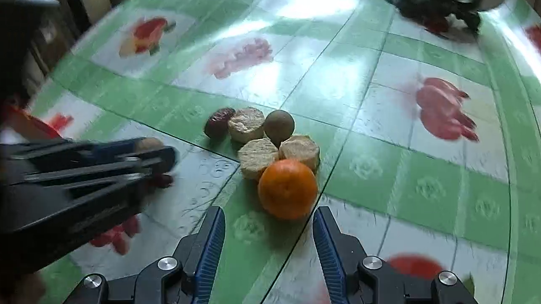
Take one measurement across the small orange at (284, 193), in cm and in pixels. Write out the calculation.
Real size ~ 3.3 cm
Edge pixels: (273, 214), (302, 164)
Size in the image = sqrt((302 - 273)**2 + (214 - 164)**2) = 58 px
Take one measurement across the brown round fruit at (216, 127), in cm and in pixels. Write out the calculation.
Real size ~ 2.7 cm
Edge pixels: (212, 139), (224, 107)
Size in the image = sqrt((224 - 212)**2 + (139 - 107)**2) = 34 px
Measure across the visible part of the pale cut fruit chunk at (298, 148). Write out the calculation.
Real size ~ 2.6 cm
Edge pixels: (282, 142), (319, 157)
Size in the image = sqrt((319 - 282)**2 + (157 - 142)**2) = 40 px
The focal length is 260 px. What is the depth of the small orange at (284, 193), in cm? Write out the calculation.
Distance from the camera = focal length * real size / size in the image = 260 * 3.3 / 58 = 14.8 cm
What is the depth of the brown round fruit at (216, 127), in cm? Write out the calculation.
Distance from the camera = focal length * real size / size in the image = 260 * 2.7 / 34 = 20.6 cm
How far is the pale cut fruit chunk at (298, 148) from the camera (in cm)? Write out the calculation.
Distance from the camera = focal length * real size / size in the image = 260 * 2.6 / 40 = 16.9 cm
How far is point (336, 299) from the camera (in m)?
0.07
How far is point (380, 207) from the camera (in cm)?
14.8
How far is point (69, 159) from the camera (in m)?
0.14
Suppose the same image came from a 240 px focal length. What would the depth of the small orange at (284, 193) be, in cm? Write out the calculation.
Distance from the camera = focal length * real size / size in the image = 240 * 3.3 / 58 = 13.7 cm
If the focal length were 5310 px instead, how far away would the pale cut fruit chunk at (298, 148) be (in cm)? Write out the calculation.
Distance from the camera = focal length * real size / size in the image = 5310 * 2.6 / 40 = 345.1 cm
